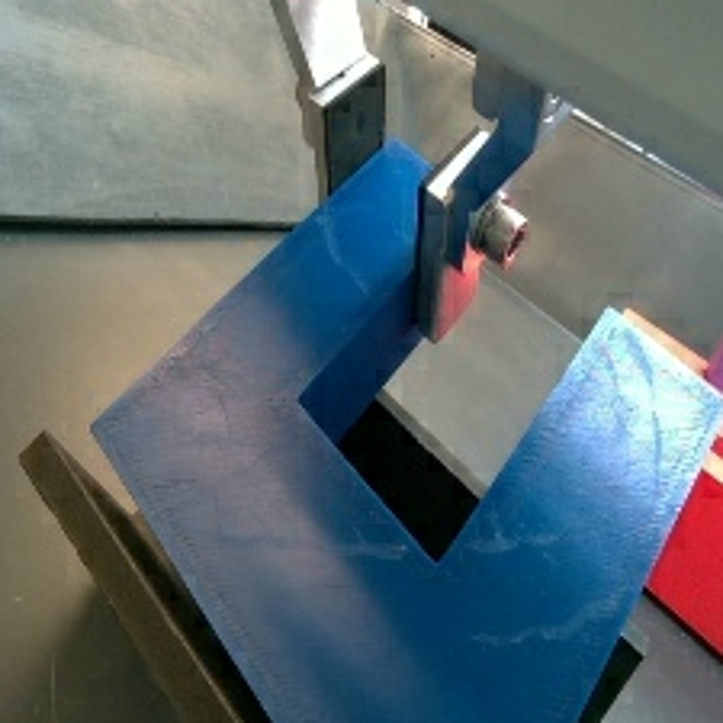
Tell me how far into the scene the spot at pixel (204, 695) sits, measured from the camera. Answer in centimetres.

8.2

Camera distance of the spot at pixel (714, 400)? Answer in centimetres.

10.7

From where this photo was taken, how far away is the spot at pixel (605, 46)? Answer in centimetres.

6.1

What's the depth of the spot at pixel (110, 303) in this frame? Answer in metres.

0.221

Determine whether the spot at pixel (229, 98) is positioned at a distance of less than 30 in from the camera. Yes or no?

yes

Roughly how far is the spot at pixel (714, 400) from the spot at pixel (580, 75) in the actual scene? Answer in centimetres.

7.3

